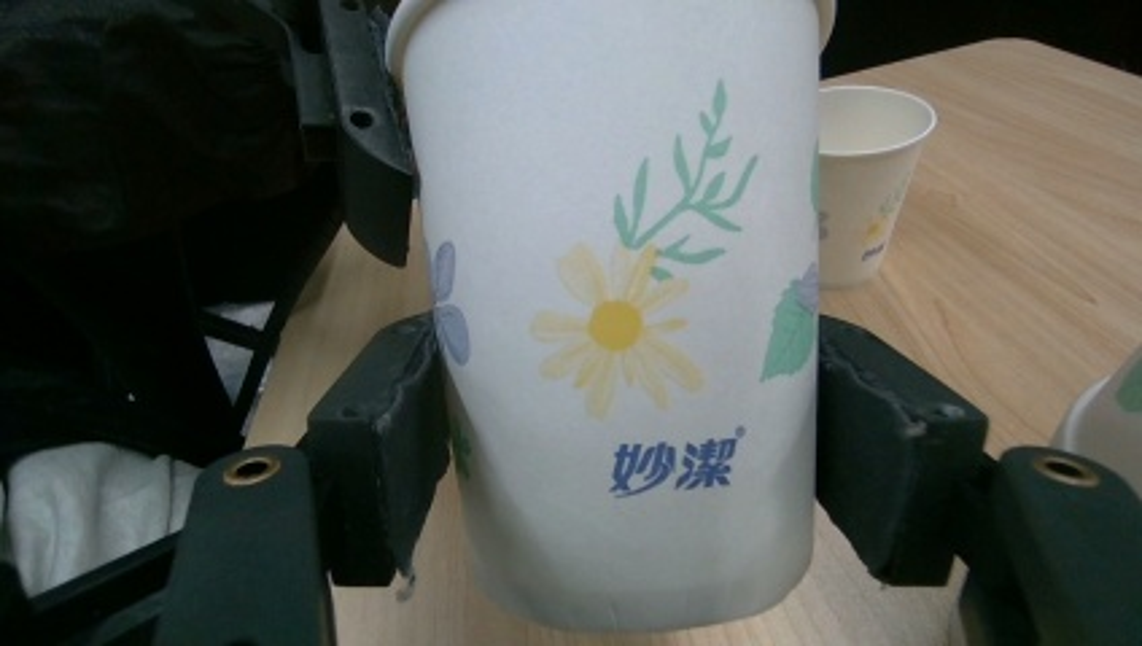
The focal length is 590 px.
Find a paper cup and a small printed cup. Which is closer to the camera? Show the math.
Paper cup: at (612, 117), depth ≈ 6.5 cm
Small printed cup: at (879, 122), depth ≈ 28.5 cm
Comparison: 6.5 < 28.5
Closer: paper cup
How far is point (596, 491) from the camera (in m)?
0.073
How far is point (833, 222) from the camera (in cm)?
26.9
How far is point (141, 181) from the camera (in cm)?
26.9
